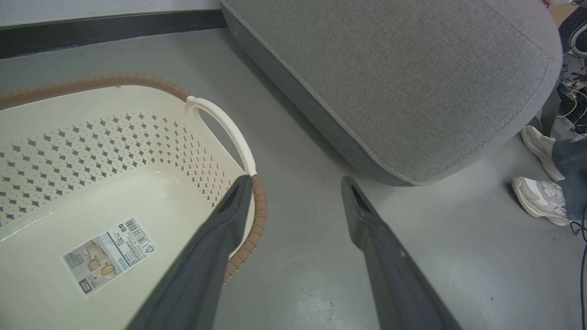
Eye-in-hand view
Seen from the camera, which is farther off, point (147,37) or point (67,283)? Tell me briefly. Point (147,37), by depth.
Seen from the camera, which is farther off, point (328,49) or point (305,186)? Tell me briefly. Point (305,186), by depth.
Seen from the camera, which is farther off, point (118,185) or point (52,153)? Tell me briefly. Point (118,185), by depth.
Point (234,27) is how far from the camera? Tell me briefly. 43.4 cm or so.
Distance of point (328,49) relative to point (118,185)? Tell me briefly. Straight line: 34.8 cm.
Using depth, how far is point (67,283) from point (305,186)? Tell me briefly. Best guess: 34.9 cm.
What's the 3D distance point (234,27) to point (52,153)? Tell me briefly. roughly 37.0 cm
